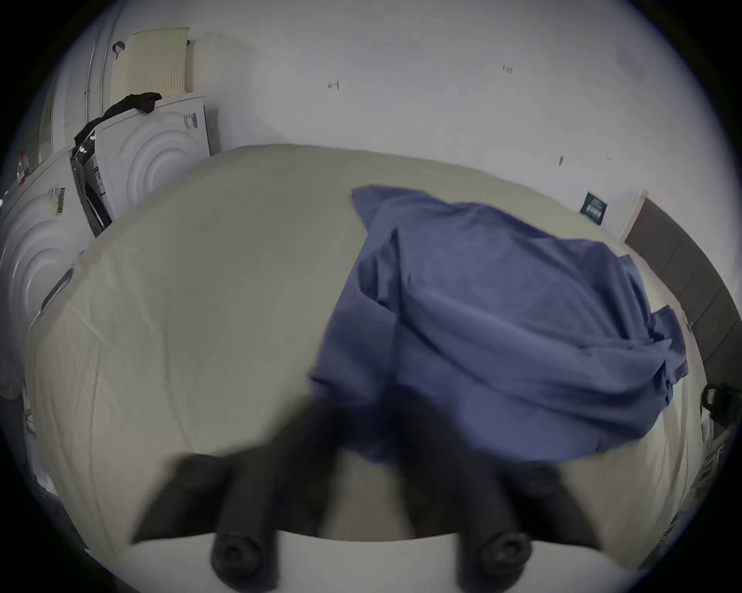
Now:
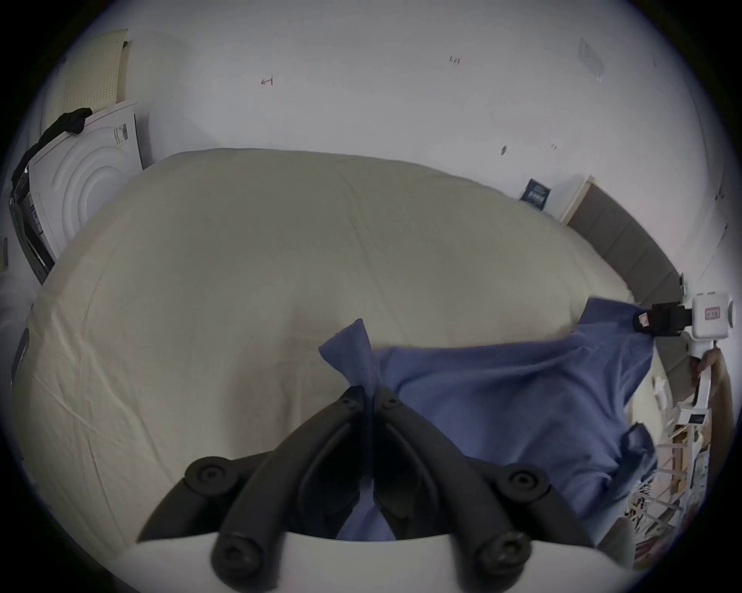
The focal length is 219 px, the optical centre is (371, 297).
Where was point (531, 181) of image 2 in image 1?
[588, 194]
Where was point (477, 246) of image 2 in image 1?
hidden
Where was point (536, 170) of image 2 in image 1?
[591, 183]
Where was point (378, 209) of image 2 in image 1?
[445, 195]
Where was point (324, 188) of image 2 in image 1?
[391, 175]
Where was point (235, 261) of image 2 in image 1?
[303, 216]
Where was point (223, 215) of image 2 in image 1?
[293, 185]
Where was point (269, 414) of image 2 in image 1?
[317, 347]
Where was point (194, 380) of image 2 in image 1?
[238, 305]
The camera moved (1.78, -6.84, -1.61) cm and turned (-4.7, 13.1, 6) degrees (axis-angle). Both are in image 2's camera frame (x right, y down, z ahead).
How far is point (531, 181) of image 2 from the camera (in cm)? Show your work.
Match in image 1: (588, 194)
Lens distortion: too large to triangulate
Estimated depth ≈ 79.7 cm
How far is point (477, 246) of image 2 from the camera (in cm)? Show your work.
Match in image 1: hidden, so can't triangulate
Estimated depth ≈ 38.5 cm
